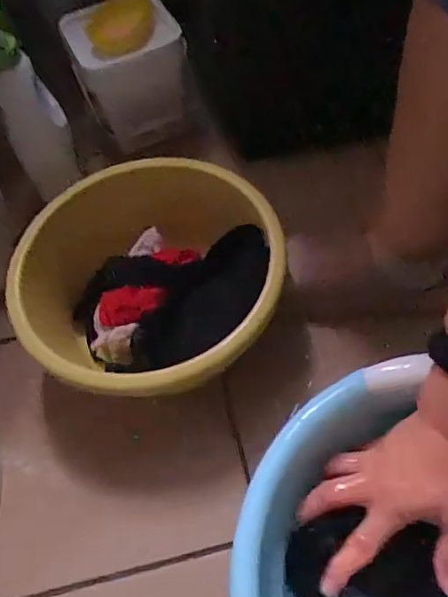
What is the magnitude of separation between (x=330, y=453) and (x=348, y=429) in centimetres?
2.6

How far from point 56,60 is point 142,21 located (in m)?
0.159

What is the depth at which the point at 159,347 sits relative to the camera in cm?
65.5

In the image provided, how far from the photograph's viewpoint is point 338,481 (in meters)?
0.422

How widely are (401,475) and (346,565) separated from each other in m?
0.081

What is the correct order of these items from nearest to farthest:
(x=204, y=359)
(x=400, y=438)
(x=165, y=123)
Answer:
(x=400, y=438) < (x=204, y=359) < (x=165, y=123)

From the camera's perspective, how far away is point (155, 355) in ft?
2.174

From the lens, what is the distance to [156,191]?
0.659 metres

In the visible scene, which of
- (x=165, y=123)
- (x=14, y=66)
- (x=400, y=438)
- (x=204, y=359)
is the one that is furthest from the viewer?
(x=165, y=123)

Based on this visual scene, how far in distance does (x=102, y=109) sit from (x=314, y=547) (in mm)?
640

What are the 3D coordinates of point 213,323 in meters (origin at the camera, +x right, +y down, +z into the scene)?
(-0.013, 0.031, 0.646)

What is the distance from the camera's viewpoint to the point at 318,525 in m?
0.415

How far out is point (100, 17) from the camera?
742 millimetres

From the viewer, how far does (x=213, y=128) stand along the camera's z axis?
0.806 metres

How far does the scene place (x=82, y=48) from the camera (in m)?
0.742

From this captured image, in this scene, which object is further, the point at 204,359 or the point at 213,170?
the point at 213,170

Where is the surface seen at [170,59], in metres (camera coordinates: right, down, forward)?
(-0.068, -0.308, 0.683)

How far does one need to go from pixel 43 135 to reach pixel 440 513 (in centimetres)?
62.5

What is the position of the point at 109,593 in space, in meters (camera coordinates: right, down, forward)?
(-0.115, 0.296, 0.515)

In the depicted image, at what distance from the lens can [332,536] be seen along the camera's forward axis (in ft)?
1.348

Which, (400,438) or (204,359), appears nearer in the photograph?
(400,438)

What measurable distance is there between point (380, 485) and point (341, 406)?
69 millimetres
